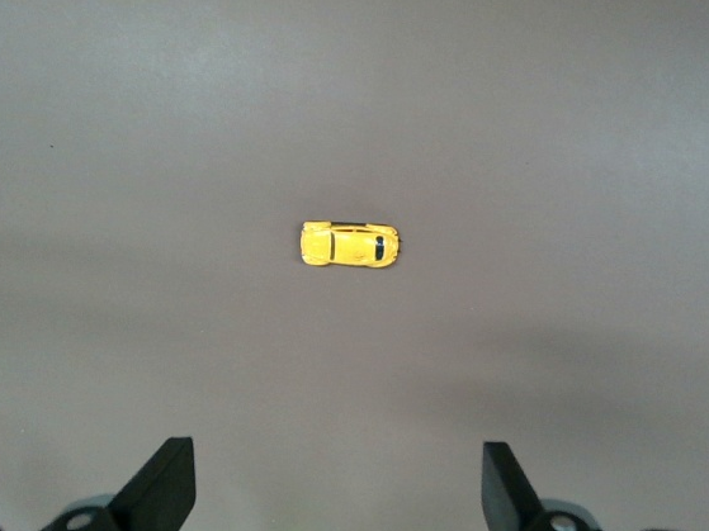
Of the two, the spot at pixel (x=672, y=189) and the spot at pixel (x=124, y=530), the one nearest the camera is the spot at pixel (x=124, y=530).
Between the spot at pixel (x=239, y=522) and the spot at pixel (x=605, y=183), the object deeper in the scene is the spot at pixel (x=239, y=522).
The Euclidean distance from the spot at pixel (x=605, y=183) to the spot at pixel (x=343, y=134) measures 29.0cm.
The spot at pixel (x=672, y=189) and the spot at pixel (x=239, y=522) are 65.5cm apart.
